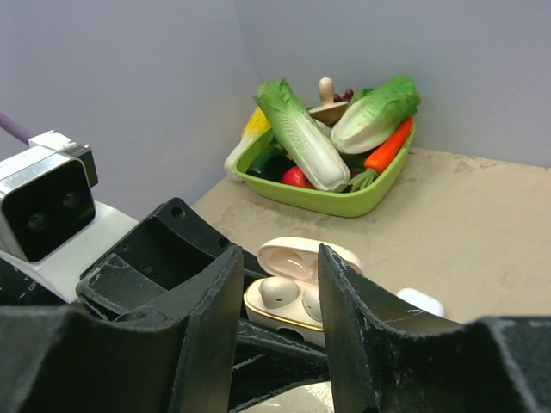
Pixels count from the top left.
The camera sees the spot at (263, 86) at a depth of 0.72 m.
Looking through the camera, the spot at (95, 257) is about 0.17 m away.
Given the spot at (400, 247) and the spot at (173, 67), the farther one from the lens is the spot at (173, 67).
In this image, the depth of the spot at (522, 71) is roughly 0.52 m.
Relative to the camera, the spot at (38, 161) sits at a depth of 0.15 m.
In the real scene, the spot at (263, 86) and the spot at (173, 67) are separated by 0.21 m, point to point.
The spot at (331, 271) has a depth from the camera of 0.11 m.
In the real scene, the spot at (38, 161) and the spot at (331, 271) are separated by 0.14 m, point to point.
